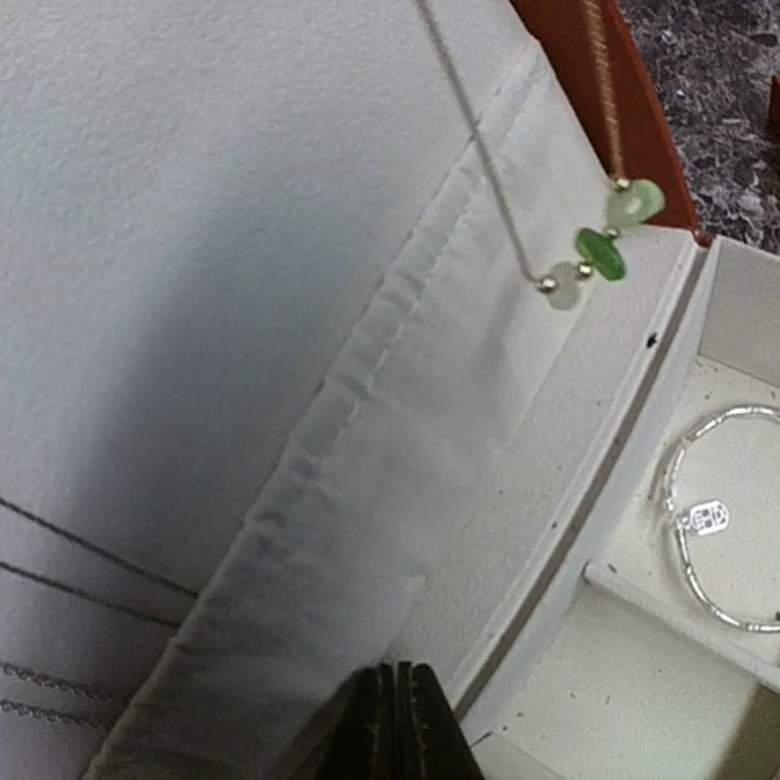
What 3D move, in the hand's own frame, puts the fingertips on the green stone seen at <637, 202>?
5.4 centimetres right; 8.0 centimetres up; 5.6 centimetres forward
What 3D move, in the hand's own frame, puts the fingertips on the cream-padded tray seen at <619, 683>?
6.4 centimetres right; 4.3 centimetres down; 2.7 centimetres forward
